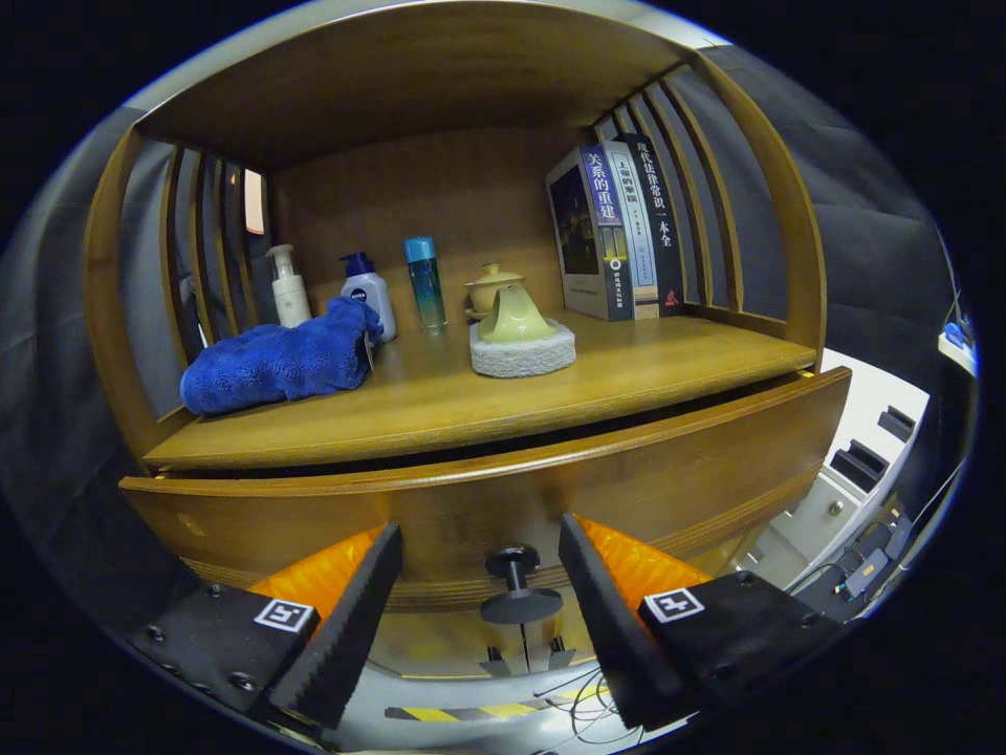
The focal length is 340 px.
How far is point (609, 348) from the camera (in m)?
0.26
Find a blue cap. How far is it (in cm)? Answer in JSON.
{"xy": [418, 247], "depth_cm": 38.9}
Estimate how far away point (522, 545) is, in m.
0.14
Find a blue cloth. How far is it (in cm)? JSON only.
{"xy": [283, 363], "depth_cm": 22.3}
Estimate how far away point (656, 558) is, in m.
0.09
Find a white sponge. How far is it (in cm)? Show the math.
Location: (530, 358)
Opposite edges: (470, 352), (574, 345)
Apparent size = √((574 - 470)² + (352 - 345)²) = 104 px
True size ≈ 7.3 cm
Distance from the camera = focal length × true size / apparent size = 340 × 7.3 / 104 = 23.9 cm
